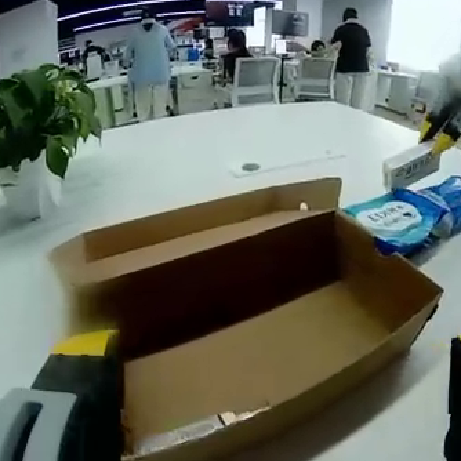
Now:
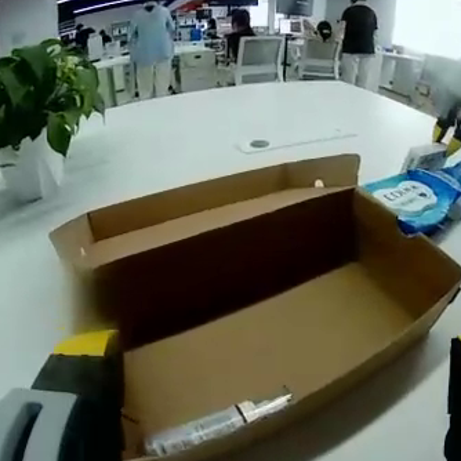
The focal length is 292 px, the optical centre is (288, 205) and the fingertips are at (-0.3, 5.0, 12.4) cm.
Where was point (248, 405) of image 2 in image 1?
[230, 415]
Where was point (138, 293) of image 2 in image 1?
[132, 309]
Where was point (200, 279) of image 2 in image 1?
[191, 297]
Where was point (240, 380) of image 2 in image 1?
[226, 391]
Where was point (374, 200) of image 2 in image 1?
[354, 222]
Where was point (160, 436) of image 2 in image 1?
[149, 441]
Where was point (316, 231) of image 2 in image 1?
[300, 251]
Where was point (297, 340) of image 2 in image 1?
[280, 354]
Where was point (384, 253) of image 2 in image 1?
[365, 272]
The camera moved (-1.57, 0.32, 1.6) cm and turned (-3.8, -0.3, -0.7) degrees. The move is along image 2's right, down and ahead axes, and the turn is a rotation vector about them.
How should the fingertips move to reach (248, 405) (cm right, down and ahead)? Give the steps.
In image 1: (230, 415)
Lens distortion: too large to triangulate
Depth ≈ 17.2 cm
Right of the camera ≈ -2.9 cm
Down from the camera ≈ 14.3 cm
Offset = (right, down, depth) - fingertips = (-2.9, 14.3, 17.2) - (-0.3, 5.0, 12.4) = (-2.6, 9.3, 4.8) cm
If I closed now, would that point be between the fingertips? no
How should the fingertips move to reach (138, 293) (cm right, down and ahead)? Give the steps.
In image 1: (132, 309)
Lens distortion: too large to triangulate
Depth ≈ 22.1 cm
Right of the camera ≈ -13.0 cm
Down from the camera ≈ 7.6 cm
Offset = (right, down, depth) - fingertips = (-13.0, 7.6, 22.1) - (-0.3, 5.0, 12.4) = (-12.7, 2.6, 9.7) cm
If I closed now, would that point be between the fingertips? no
